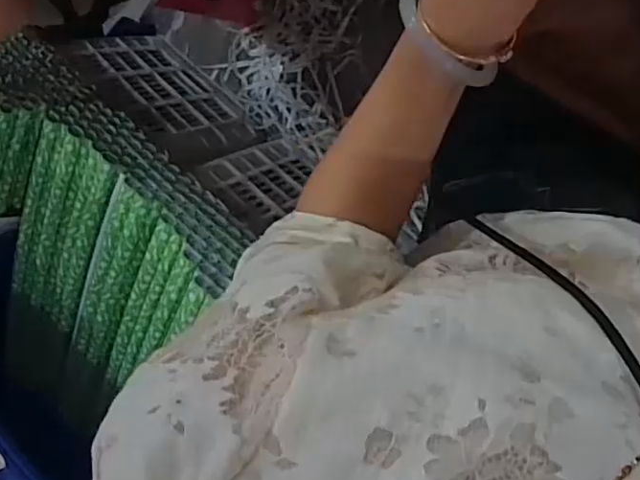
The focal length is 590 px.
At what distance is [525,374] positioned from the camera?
8.46 inches

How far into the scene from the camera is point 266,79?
1.35 m

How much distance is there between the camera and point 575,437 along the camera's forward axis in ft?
0.66

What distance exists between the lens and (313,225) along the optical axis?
0.37m

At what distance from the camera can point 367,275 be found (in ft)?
1.05

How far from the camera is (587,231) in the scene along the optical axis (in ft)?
1.09

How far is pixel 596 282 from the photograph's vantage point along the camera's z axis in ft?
1.09

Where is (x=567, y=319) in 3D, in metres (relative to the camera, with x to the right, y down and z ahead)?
(0.109, 0.039, 0.249)

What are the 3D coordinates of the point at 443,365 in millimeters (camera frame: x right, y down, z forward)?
(43, 47, 211)

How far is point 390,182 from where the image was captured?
13.70 inches

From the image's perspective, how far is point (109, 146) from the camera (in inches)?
38.84
